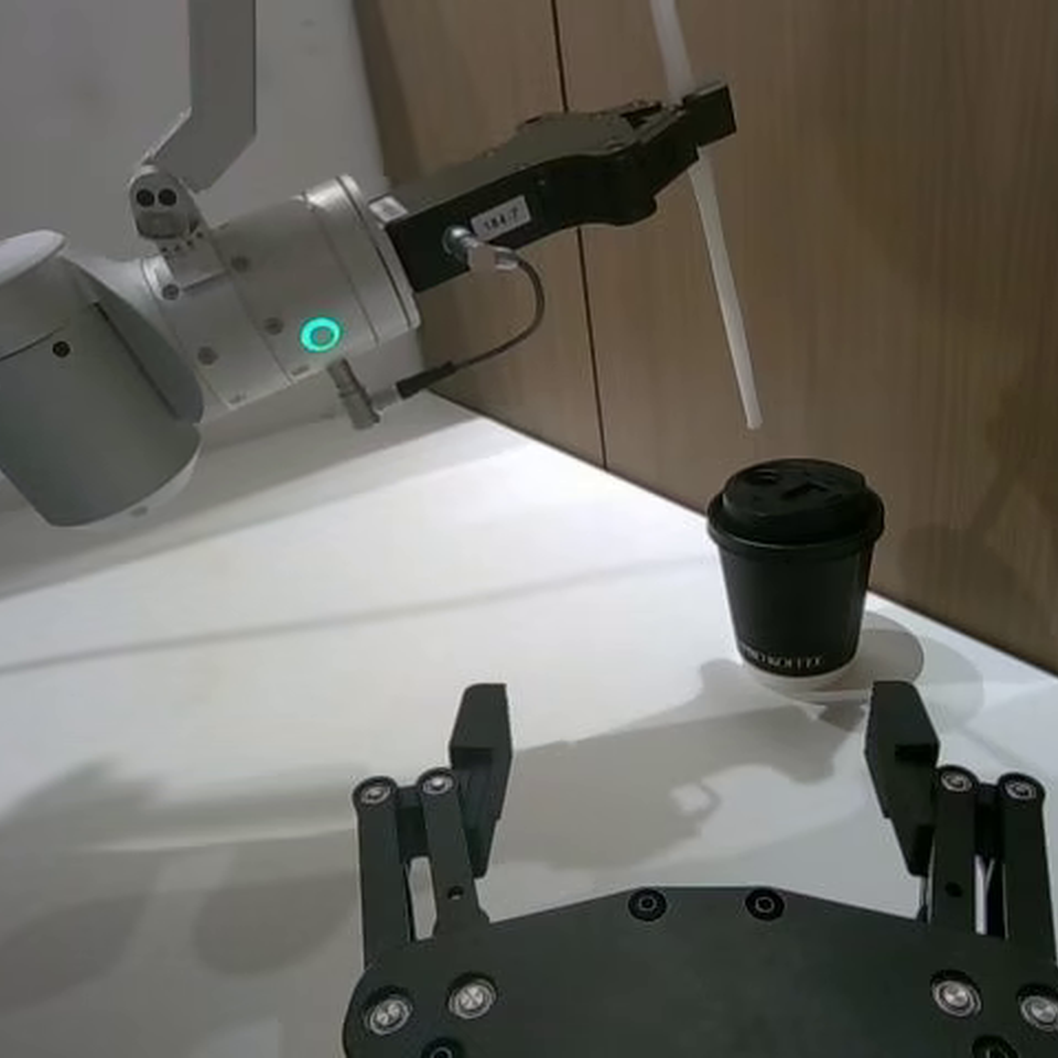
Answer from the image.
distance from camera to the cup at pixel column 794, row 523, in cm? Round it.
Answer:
42 centimetres
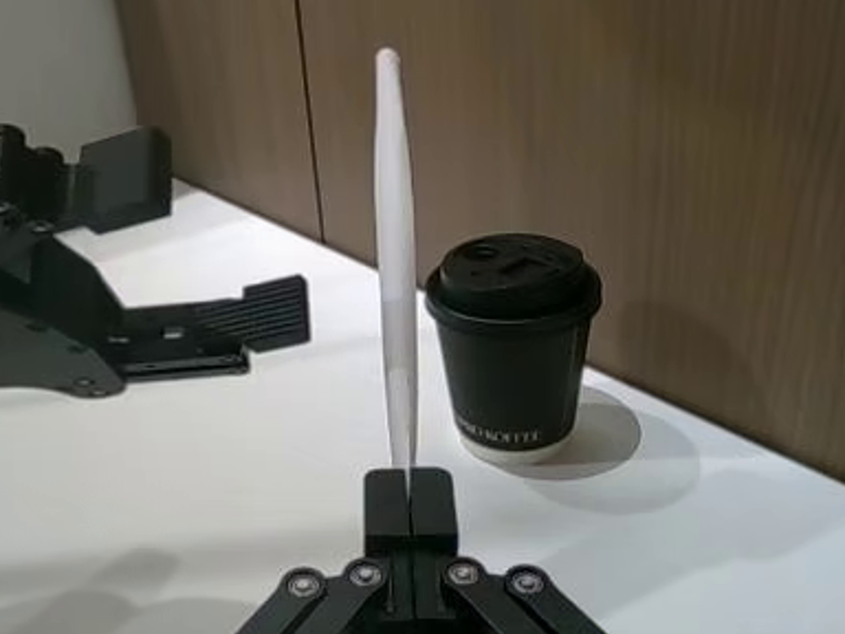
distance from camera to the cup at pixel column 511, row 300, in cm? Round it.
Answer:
42 centimetres
